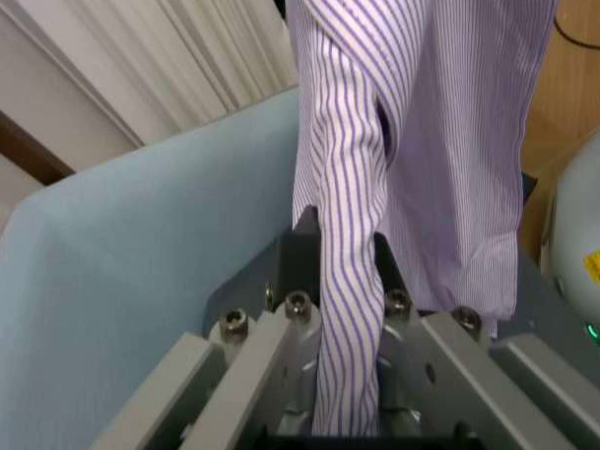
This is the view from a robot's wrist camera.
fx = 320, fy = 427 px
1. Point x=199, y=144 is how far from the camera?
Roughly 56.7 cm.
2. Depth reading at point x=261, y=126?
I'd say 57.9 cm.
3. How far is point x=89, y=220 from where the picture was taken?
Roughly 53.0 cm.
